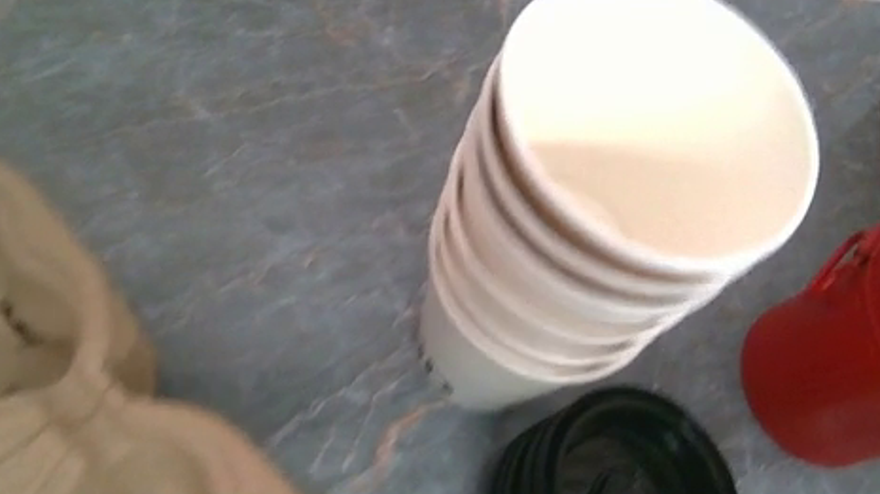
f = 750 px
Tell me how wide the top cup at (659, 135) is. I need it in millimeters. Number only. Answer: 88
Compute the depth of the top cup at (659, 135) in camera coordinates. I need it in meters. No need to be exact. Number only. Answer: 0.22
